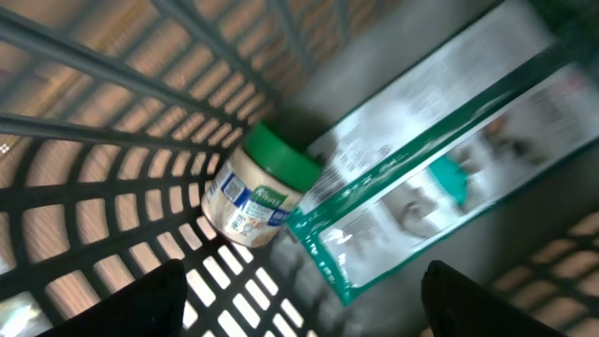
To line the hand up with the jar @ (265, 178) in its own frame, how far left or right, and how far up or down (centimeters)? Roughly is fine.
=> 2 cm to the left; 3 cm down
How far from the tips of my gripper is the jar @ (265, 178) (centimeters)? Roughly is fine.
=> 12 cm
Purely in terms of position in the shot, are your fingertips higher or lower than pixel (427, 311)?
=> higher
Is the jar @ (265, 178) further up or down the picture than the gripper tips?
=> up
